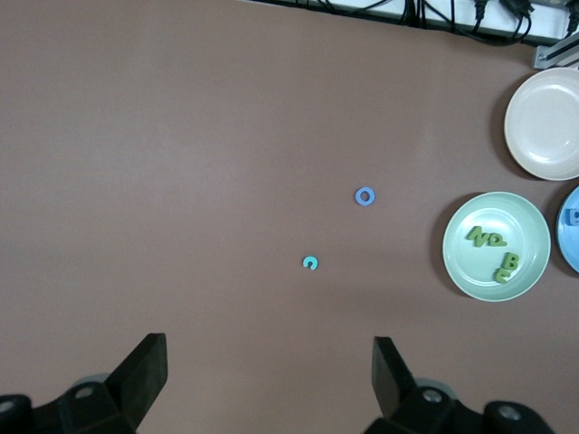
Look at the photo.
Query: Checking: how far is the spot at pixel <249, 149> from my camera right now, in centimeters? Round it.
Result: 62 centimeters
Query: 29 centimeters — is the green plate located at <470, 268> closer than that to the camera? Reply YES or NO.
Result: NO
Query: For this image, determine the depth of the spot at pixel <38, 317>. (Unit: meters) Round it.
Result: 0.62 meters
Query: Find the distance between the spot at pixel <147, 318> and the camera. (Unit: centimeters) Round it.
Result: 63 centimeters
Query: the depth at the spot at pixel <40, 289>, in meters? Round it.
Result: 0.62 meters
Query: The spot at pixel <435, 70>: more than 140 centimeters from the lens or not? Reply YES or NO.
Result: NO
